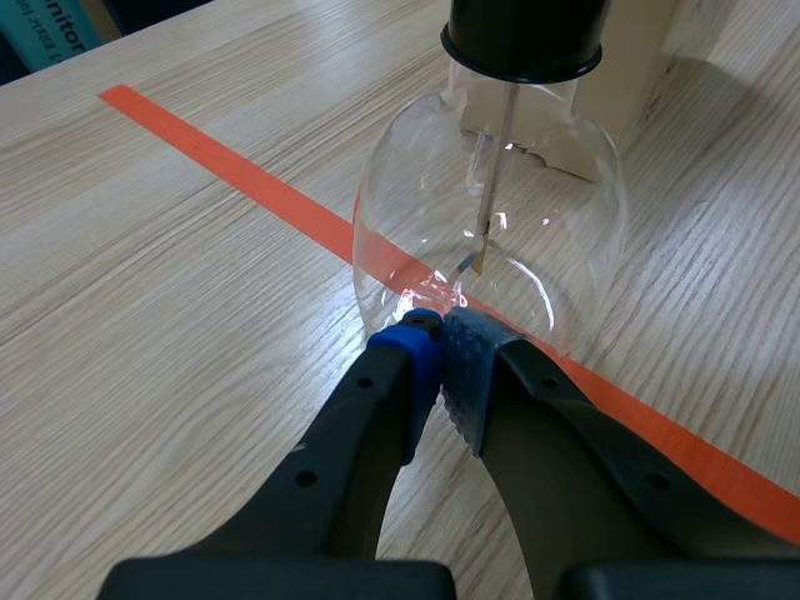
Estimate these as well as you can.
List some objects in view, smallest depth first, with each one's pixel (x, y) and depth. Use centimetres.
1. orange tape strip: [739, 486]; 17.0 cm
2. beige cardboard box: [649, 46]; 21.0 cm

